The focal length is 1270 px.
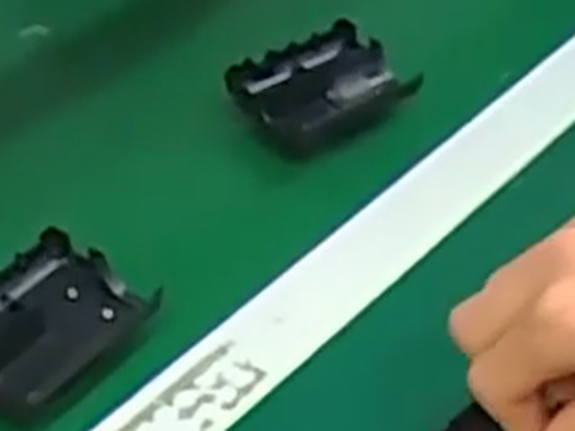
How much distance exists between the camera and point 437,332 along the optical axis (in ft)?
1.76

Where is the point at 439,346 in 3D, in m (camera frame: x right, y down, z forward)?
(0.063, 0.055, 0.527)

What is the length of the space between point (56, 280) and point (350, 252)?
5.21 inches

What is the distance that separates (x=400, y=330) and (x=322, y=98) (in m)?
0.15

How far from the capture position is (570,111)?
2.168 ft

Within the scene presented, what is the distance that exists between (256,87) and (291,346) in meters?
0.17

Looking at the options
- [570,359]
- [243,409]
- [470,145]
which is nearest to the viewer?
[570,359]

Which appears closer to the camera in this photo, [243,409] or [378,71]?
[243,409]

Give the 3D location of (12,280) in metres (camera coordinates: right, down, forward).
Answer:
(-0.116, 0.027, 0.537)

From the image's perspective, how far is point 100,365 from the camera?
1.681 ft

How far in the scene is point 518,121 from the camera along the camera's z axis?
64.5 centimetres

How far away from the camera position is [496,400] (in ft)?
1.44

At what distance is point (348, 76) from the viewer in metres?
0.65

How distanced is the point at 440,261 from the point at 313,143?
9.8cm

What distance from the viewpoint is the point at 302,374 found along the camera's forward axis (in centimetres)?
51.4

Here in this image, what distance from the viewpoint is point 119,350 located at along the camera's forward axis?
519 millimetres

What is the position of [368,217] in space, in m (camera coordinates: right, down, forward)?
(0.038, 0.001, 0.594)

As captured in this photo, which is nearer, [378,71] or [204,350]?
[204,350]

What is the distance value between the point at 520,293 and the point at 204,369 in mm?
151

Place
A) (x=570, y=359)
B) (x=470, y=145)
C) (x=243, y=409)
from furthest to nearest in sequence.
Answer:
(x=470, y=145) > (x=243, y=409) > (x=570, y=359)

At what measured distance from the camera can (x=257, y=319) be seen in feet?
1.77

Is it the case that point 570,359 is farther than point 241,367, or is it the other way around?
point 241,367

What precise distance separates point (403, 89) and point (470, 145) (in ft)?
0.14
